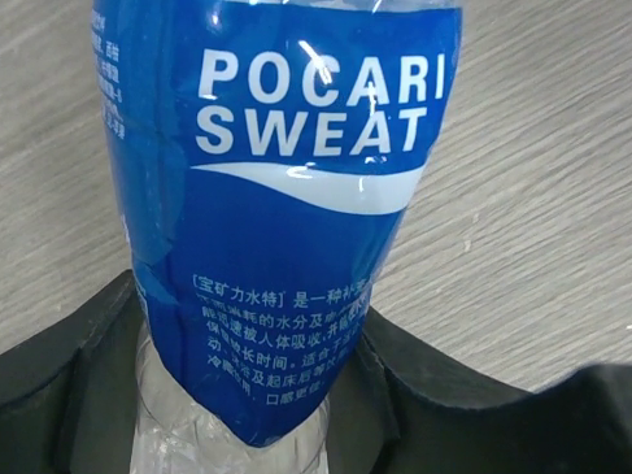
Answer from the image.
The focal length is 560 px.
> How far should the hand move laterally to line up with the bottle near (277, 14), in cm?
0.8 centimeters to the right.
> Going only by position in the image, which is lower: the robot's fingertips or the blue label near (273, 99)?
The robot's fingertips.
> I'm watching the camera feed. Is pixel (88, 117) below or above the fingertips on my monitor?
Above.
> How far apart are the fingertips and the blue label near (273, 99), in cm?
8.7 centimeters.
